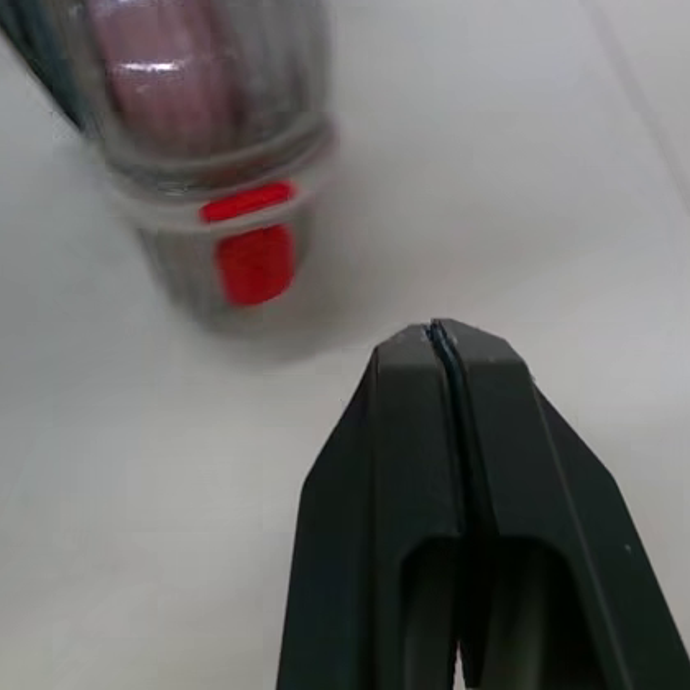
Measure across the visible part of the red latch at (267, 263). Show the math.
True size ~ 1.7 cm
Edges: (221, 277), (295, 255)
Size in pixels = sqrt((295 - 221)**2 + (277 - 255)**2) = 77 px
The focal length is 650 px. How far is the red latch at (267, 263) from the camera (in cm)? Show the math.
Distance = focal length * true size / size in pixels = 650 * 1.7 / 77 = 14.4 cm
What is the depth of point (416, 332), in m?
0.088
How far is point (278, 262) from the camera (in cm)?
14.4
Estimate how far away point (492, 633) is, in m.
0.063
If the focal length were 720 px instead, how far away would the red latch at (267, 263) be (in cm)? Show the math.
Distance = focal length * true size / size in pixels = 720 * 1.7 / 77 = 15.9 cm
